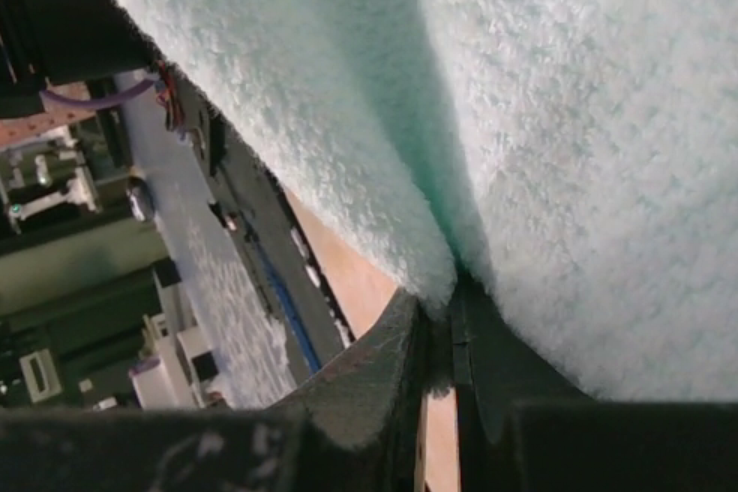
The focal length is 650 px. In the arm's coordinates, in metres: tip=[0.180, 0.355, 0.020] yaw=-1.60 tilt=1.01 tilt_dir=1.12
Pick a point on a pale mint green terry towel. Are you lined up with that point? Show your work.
Pale mint green terry towel: pixel (674, 75)
Going straight down, the gripper lands at: (448, 285)
Error right in the image ≈ 0.049 m
Error up in the image ≈ 0.064 m
Image right, in the arm's axes = (cos(yaw), sin(yaw)) = (cos(-1.60), sin(-1.60)) = (-0.029, -1.000)
Image up, in the arm's axes = (-sin(yaw), cos(yaw)) = (1.000, -0.029)
Move = error right × image right + error up × image up = 0.049 × (-0.029, -1.000) + 0.064 × (1.000, -0.029) = (0.063, -0.051) m
Target = tip + move = (0.180, 0.355) + (0.063, -0.051) = (0.243, 0.304) m
Length of the move = √(0.063² + (-0.051)²) = 0.081 m
Lined up (within 0.02 m)? 0.081 ≥ 0.02, so no
